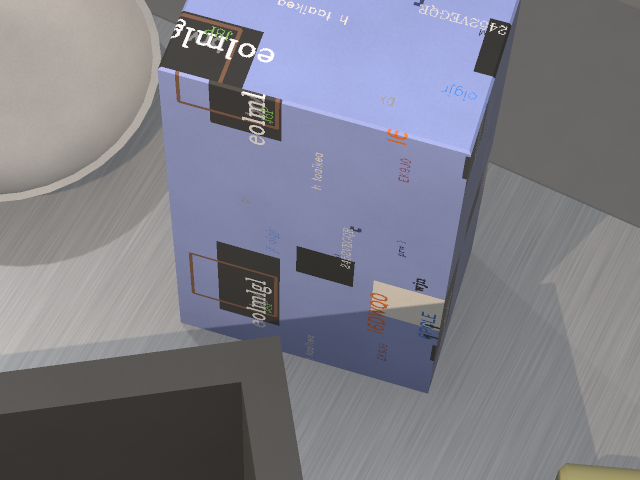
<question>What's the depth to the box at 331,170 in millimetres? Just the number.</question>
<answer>552</answer>
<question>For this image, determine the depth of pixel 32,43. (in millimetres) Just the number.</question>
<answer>726</answer>
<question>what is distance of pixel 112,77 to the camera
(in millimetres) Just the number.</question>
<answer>716</answer>
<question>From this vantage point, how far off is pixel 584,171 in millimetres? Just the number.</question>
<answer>1569</answer>
